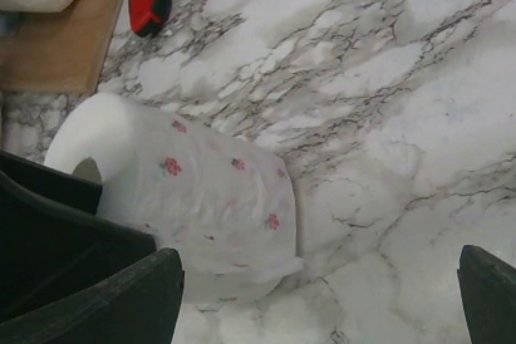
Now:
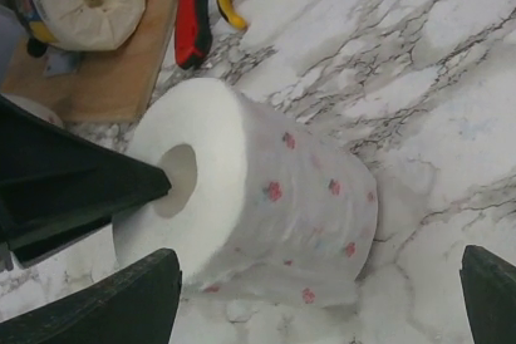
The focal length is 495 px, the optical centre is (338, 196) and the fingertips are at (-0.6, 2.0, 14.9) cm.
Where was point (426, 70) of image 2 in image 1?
[409, 47]
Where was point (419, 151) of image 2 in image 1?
[403, 132]
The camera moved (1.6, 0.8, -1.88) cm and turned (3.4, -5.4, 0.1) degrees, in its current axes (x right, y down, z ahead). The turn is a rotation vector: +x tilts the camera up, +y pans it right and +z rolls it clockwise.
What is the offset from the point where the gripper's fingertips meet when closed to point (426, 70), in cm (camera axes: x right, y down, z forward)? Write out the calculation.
Match in image 1: (409, 47)
Lens distortion: small
Corrected for the turn = (409, 47) rotated by (-3.4, 5.4, -0.1) degrees = (456, 76)
Disparity in x = 456 - 426 = 30 px
Pixels from centre = 456 - 338 = 118 px
Depth = (focal length × move right - pixels from centre × move ahead) / disparity = (495 × 1.6 - 118 × (-1.88)) / 30 = (792 - (-221.84)) / 30 = 1013.84 / 30 = 33.8 cm
Right of the camera = (x - centre x) × depth / focal length = (426 - 338) × 33.8 / 495 = 6.0 cm
Down from the camera = (y - centre y) × depth / focal length = (70 - 196) × 33.8 / 495 = -8.6 cm
From the fingertips = (right, down, depth) - fingertips = (6.0, -8.6, 33.8) - (-0.6, 2.0, 14.9) = (6.6, -10.6, 18.9) cm
Between the fingers? no
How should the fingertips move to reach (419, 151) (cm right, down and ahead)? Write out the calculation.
Match in image 1: (403, 132)
Lens distortion: small
Corrected for the turn = (403, 132) rotated by (-3.4, 5.4, -0.1) degrees = (451, 161)
Disparity in x = 451 - 419 = 32 px
Pixels from centre = 451 - 338 = 113 px
Depth = (focal length × move right - pixels from centre × move ahead) / disparity = (495 × 1.6 - 113 × (-1.88)) / 32 = (792 - (-212.44)) / 32 = 1004.44 / 32 = 31.4 cm
Right of the camera = (x - centre x) × depth / focal length = (419 - 338) × 31.4 / 495 = 5.1 cm
Down from the camera = (y - centre y) × depth / focal length = (151 - 196) × 31.4 / 495 = -2.9 cm
From the fingertips = (right, down, depth) - fingertips = (5.1, -2.9, 31.4) - (-0.6, 2.0, 14.9) = (5.7, -4.9, 16.5) cm
Between the fingers? no
